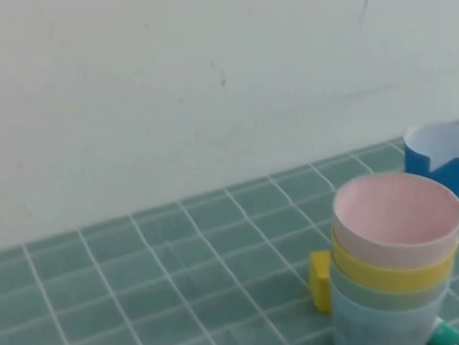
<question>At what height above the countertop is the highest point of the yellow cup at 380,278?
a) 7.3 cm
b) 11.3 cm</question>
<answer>b) 11.3 cm</answer>
